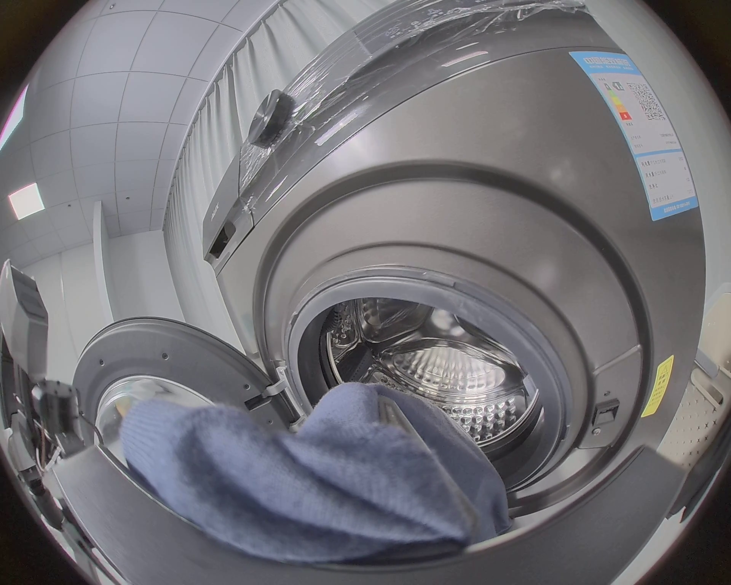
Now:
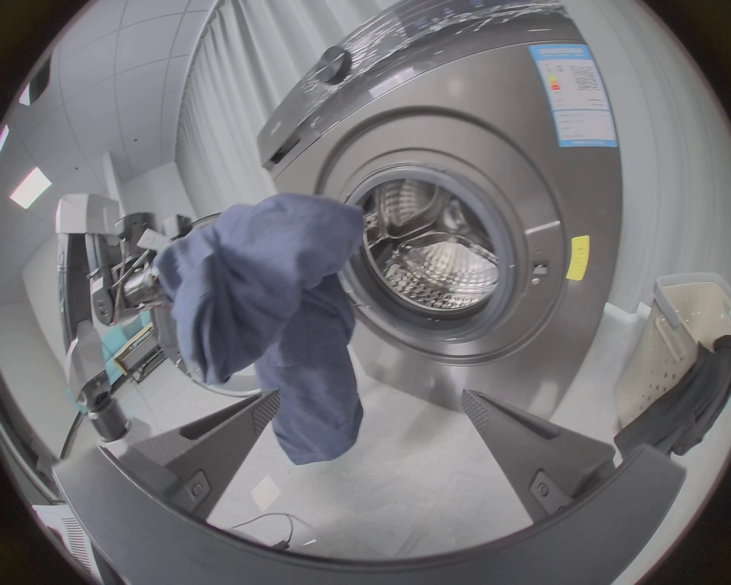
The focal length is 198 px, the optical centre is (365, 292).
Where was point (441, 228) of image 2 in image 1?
[430, 331]
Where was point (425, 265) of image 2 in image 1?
[413, 375]
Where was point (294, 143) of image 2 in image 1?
[231, 232]
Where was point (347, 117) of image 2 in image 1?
[287, 194]
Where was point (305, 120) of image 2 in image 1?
[237, 201]
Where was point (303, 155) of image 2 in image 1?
[240, 251]
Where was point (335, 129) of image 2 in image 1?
[272, 214]
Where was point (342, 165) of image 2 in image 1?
[286, 268]
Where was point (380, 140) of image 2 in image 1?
[336, 230]
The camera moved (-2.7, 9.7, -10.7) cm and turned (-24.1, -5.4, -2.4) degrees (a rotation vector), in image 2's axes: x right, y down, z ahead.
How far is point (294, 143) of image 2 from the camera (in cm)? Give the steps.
Same point in image 1: (231, 232)
Lens distortion: too large to triangulate
Depth by eye ≈ 30.2 cm
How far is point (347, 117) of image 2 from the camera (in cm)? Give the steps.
Same point in image 1: (287, 194)
Lens distortion: too large to triangulate
Depth by eye ≈ 22.3 cm
